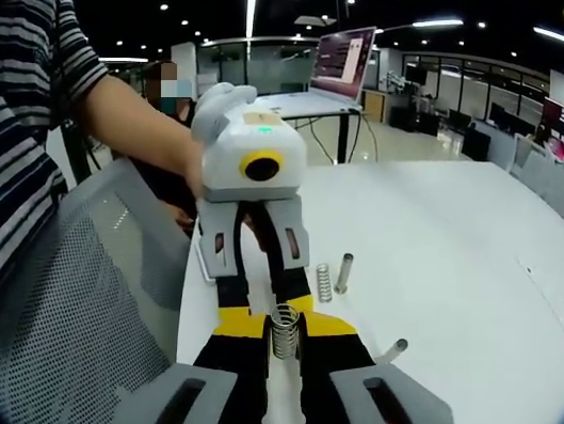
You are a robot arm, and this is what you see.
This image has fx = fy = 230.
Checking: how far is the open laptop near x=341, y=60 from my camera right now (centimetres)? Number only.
56.4
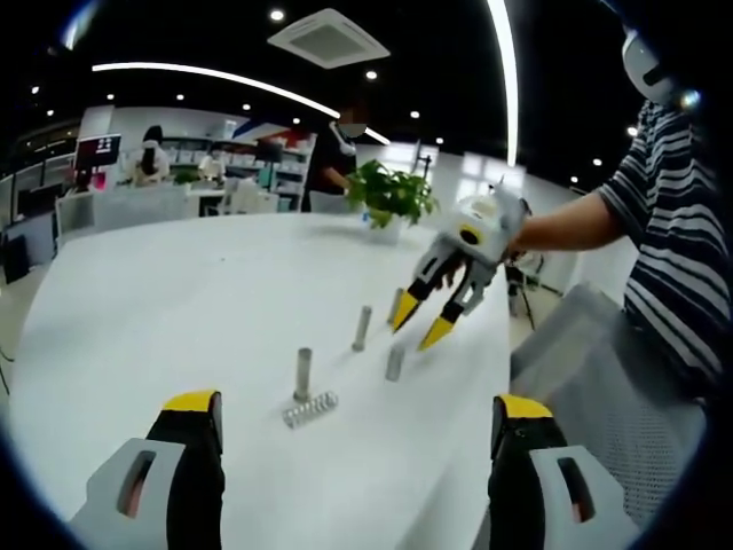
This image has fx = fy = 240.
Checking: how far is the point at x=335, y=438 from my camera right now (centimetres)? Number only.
17.2
